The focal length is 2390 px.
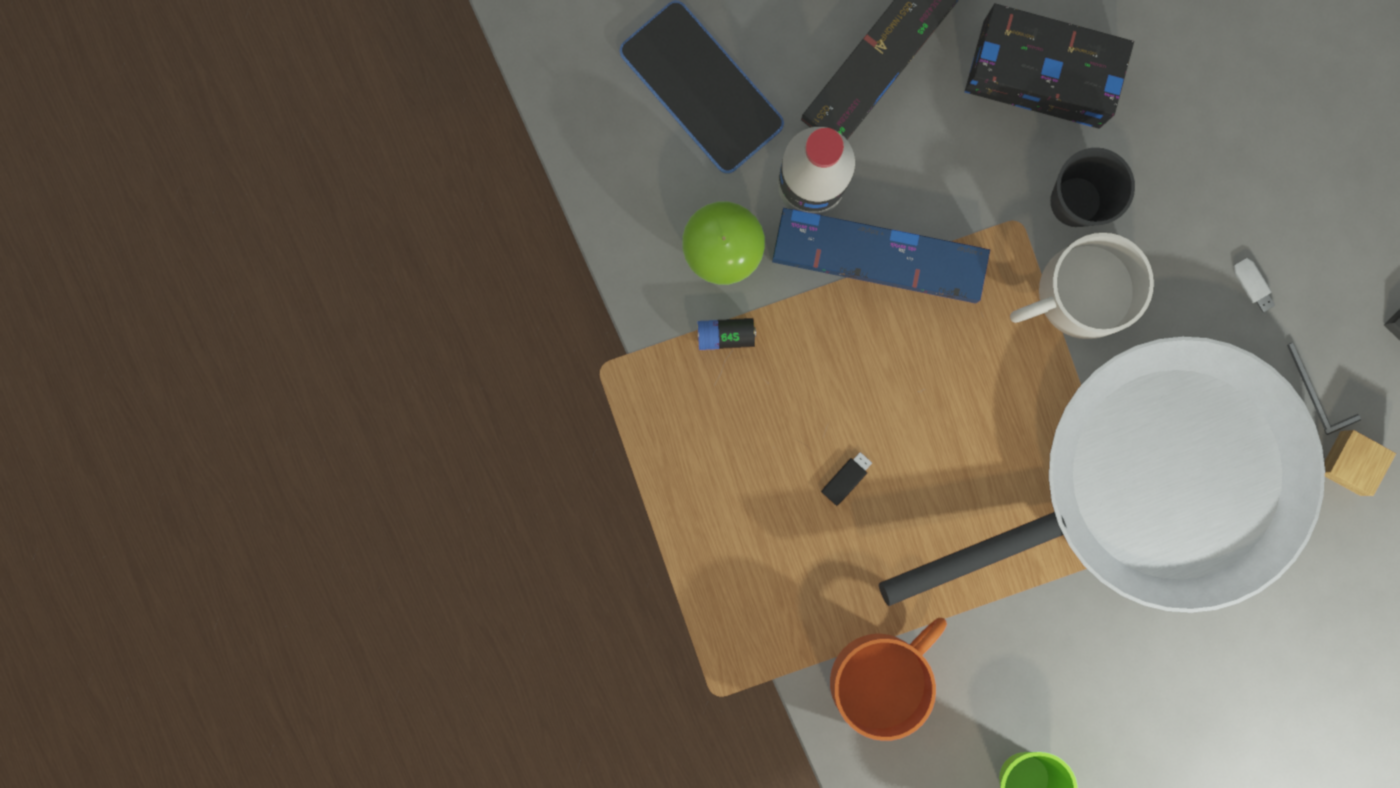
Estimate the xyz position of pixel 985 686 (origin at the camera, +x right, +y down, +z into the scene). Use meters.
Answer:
(0.253, 0.259, 2.119)

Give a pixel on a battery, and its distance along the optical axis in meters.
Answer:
(726, 333), 2.105 meters

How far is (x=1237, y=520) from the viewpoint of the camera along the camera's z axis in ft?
6.957

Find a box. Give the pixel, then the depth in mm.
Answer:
(1049,66), 2059 mm

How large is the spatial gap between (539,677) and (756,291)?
92.5 centimetres

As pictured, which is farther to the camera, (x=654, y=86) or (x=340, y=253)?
(x=340, y=253)

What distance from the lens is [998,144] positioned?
7.015 ft

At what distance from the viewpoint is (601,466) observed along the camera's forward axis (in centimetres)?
292.1

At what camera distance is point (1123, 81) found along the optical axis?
2.059m

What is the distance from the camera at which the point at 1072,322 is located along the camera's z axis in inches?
80.63

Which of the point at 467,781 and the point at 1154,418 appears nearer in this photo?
the point at 1154,418

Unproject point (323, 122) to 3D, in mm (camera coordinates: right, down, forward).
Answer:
(-462, -334, 2937)

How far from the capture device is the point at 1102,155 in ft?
6.703

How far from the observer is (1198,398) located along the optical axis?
212.5cm

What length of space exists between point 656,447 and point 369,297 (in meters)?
0.897

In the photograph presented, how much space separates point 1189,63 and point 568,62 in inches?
21.89

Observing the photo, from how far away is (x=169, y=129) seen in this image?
2937 millimetres

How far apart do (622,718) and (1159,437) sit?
3.274 ft
